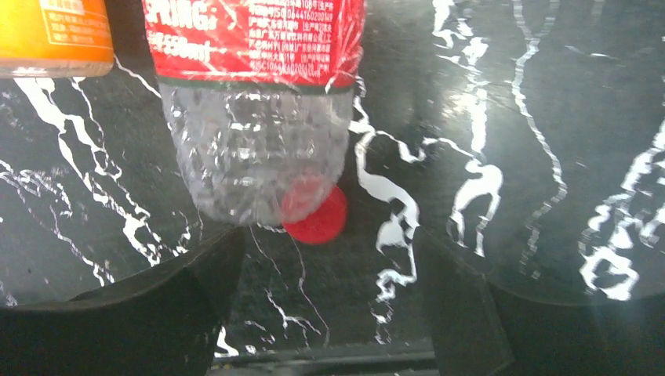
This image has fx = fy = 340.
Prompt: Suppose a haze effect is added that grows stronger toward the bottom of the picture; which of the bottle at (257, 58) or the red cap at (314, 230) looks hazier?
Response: the red cap

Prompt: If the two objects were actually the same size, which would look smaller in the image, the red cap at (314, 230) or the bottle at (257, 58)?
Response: the red cap

